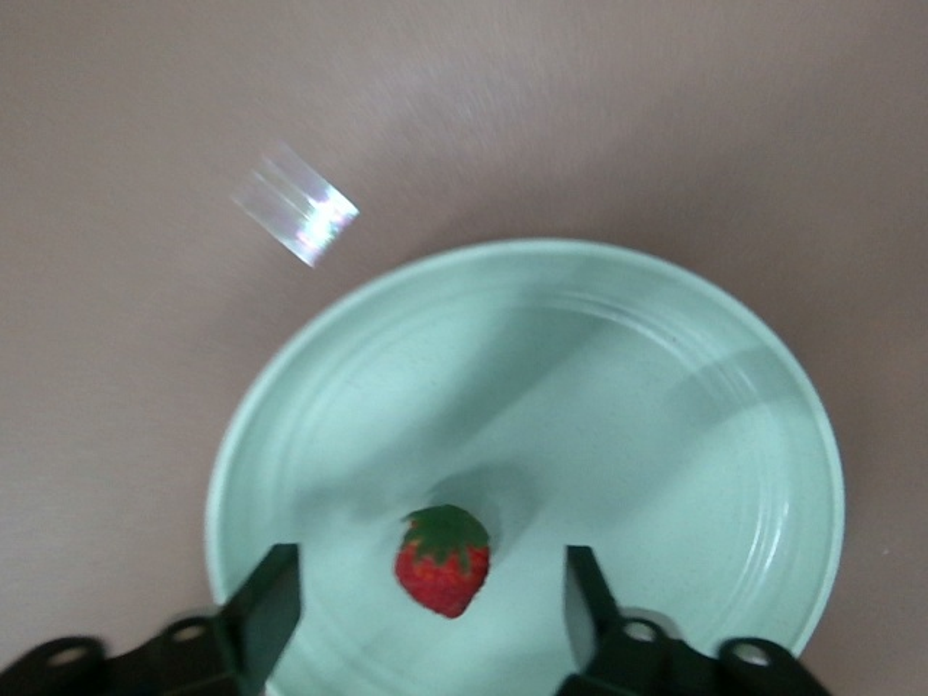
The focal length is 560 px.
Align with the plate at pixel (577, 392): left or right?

Right.

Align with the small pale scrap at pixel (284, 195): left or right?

Left.

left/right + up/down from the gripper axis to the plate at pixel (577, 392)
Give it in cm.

Right: 4.6 cm, then up: 4.8 cm.

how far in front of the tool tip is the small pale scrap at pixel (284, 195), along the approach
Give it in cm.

1.3 cm.

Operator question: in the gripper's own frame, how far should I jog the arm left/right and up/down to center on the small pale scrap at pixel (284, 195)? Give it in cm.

Left: 4.5 cm, then up: 10.9 cm.

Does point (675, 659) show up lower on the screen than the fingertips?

Yes.

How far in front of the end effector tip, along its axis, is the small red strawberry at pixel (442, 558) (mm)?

6 mm.

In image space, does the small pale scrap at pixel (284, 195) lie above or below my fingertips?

Above.

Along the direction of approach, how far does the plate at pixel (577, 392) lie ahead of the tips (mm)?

22 mm.

